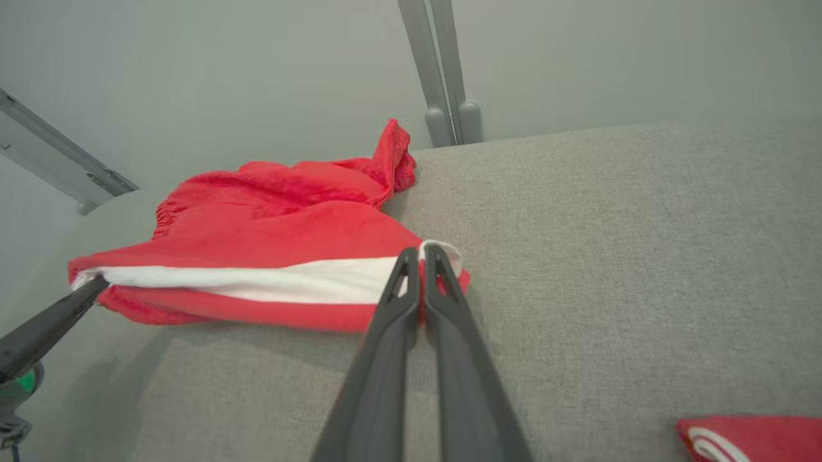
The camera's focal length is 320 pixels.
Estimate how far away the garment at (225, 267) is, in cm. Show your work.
True size: about 22.7 cm
Edges: (101, 303), (395, 220)
Size in pixels = sqrt((395 - 101)^2 + (303 - 220)^2) = 305 px
Depth = focal length * true size / size in pixels = 320 * 22.7 / 305 = 23.8 cm
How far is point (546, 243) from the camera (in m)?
0.249
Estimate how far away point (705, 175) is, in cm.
25.3
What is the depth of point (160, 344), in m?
0.291
